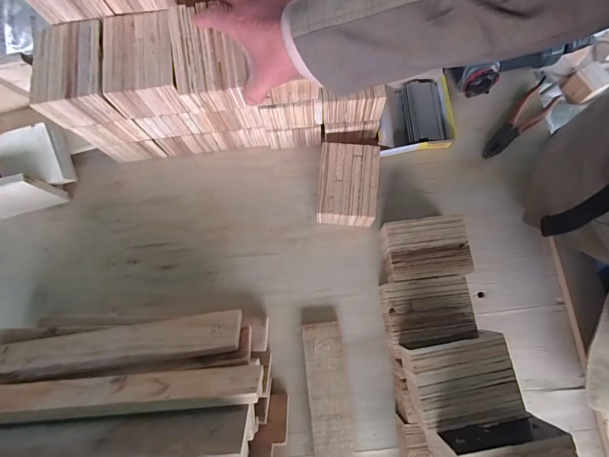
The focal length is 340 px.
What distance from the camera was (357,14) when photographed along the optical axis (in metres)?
0.32

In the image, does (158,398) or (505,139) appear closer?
(158,398)

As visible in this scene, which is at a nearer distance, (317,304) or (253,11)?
(253,11)

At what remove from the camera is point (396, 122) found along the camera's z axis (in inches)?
23.71

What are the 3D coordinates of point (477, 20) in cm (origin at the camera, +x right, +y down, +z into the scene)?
(14.7, -17.6, 28.0)

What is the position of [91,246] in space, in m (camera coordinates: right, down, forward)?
(-0.361, 0.030, 0.606)

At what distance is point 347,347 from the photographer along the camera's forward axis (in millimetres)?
534

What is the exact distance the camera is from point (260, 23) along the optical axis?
371 mm

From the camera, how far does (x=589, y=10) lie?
23.9 centimetres

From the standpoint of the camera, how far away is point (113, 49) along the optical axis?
18.45 inches

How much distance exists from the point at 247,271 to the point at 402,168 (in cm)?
32.0

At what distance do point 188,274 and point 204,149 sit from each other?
221mm

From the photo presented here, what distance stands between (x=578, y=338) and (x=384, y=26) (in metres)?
0.54

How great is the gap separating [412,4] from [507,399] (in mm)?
439

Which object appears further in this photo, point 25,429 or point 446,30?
point 25,429

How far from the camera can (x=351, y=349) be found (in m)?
0.53

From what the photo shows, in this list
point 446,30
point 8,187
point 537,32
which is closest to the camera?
point 537,32

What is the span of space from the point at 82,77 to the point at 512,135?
674mm

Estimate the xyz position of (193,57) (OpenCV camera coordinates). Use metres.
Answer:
(-0.139, -0.217, 0.440)

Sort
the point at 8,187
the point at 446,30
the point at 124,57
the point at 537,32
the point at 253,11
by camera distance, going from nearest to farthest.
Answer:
1. the point at 537,32
2. the point at 446,30
3. the point at 253,11
4. the point at 124,57
5. the point at 8,187

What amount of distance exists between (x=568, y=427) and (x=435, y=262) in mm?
315

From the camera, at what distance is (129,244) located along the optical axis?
597 mm

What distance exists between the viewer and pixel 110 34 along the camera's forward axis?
47.3cm
